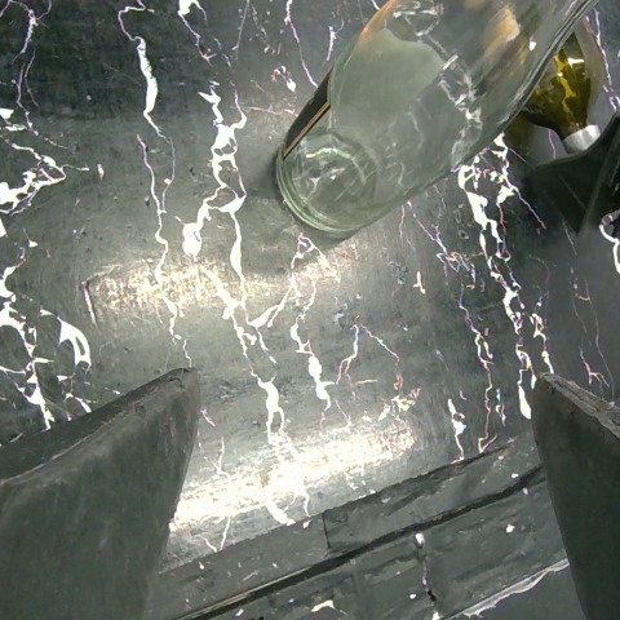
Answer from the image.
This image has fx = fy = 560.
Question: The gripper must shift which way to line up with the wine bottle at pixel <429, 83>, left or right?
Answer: right

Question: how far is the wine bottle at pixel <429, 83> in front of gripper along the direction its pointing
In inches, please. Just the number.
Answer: 5.5

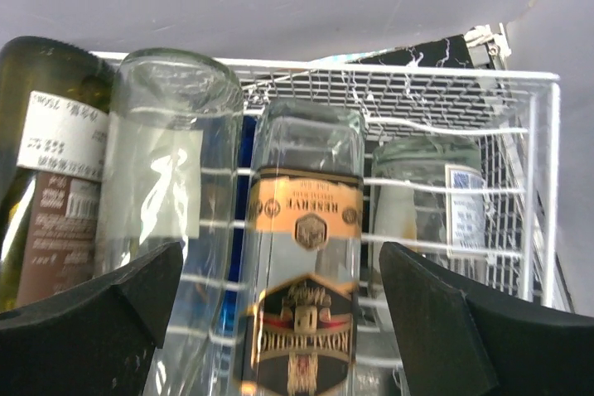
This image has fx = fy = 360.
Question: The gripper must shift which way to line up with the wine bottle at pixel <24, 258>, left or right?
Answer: left

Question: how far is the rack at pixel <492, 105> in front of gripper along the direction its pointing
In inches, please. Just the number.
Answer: 7.7

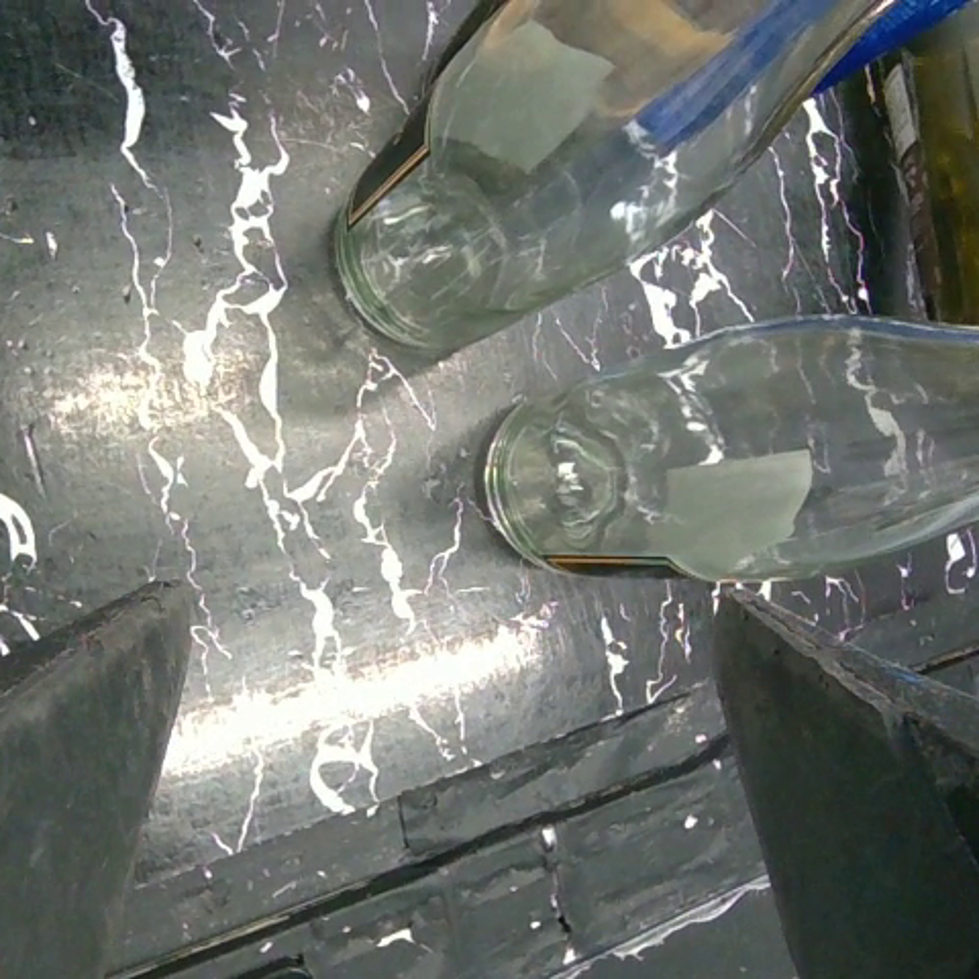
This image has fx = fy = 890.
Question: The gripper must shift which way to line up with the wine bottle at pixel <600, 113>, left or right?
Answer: right

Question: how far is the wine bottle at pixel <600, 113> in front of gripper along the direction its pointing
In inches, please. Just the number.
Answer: 5.1

